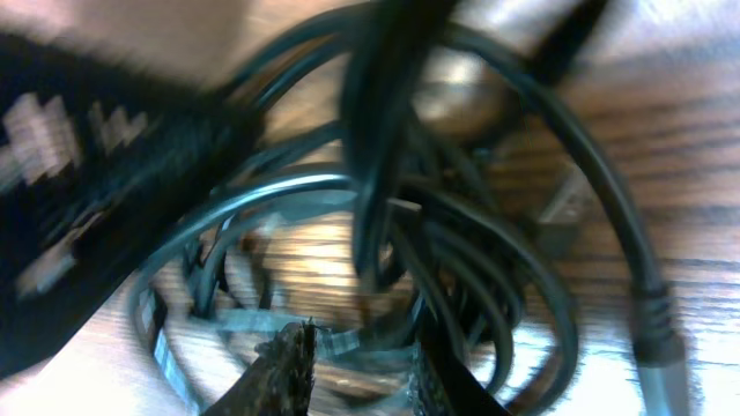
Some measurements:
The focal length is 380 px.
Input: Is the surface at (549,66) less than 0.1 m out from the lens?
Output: yes
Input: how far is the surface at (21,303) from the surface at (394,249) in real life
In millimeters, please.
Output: 80 mm
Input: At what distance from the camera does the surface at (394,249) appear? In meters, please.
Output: 0.103 m
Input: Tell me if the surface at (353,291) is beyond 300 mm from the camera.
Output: no
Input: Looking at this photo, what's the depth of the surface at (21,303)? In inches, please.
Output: 2.8 in
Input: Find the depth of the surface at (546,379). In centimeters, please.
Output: 10.0 cm
